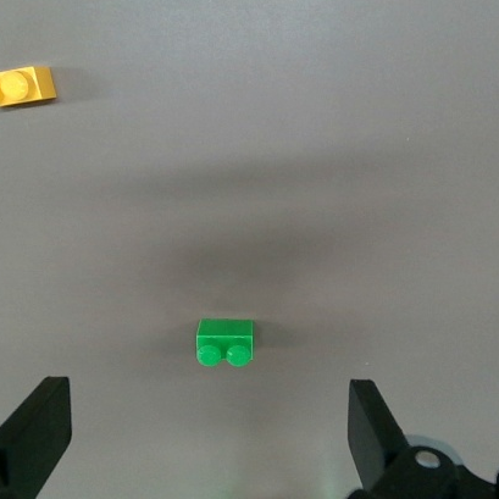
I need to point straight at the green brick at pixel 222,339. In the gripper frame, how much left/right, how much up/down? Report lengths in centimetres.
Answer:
1.1 centimetres to the left and 10.9 centimetres down
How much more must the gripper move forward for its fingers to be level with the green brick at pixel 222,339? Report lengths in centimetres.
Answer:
34.4 centimetres
